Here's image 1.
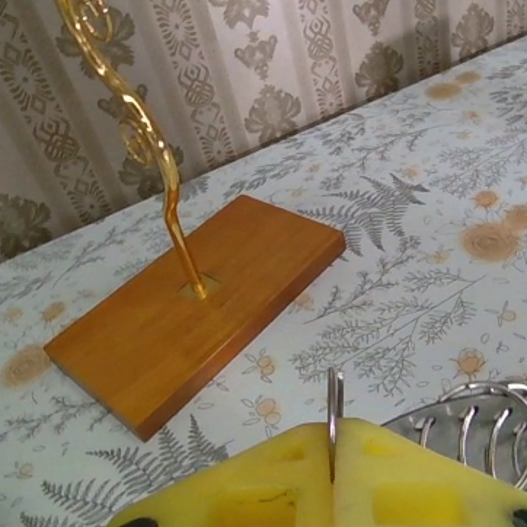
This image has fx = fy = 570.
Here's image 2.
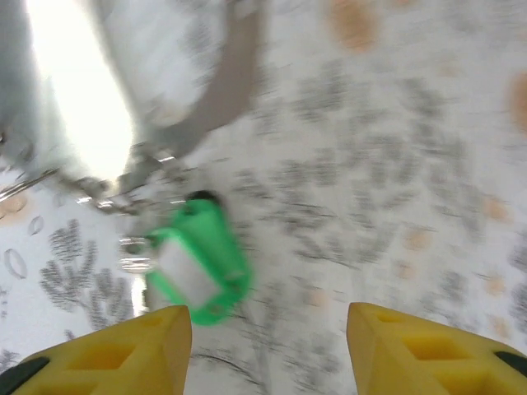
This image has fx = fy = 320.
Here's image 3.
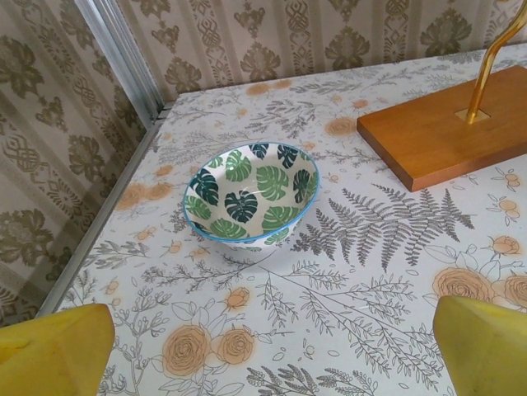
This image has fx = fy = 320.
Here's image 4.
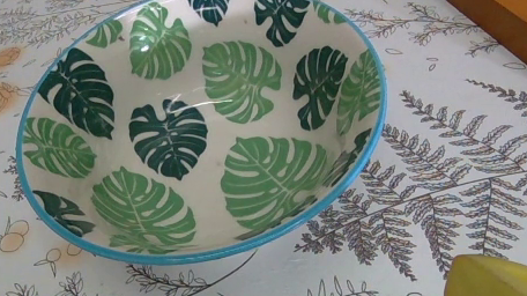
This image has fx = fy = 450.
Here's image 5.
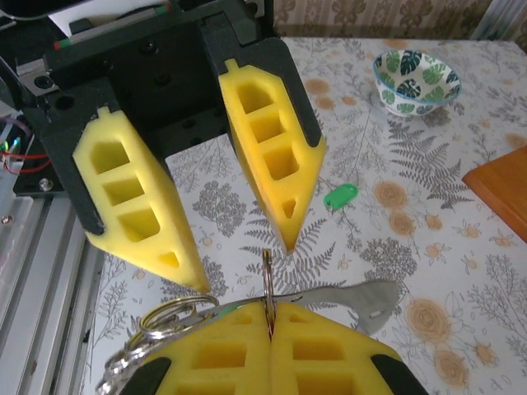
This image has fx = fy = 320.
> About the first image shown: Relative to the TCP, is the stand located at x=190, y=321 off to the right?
No
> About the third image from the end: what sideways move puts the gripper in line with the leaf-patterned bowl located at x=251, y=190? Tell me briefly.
That's 1.8 centimetres left.
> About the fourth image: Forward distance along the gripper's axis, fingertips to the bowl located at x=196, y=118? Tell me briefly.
Around 11.4 centimetres to go.
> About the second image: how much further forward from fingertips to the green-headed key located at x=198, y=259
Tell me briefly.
Approx. 3.9 centimetres.
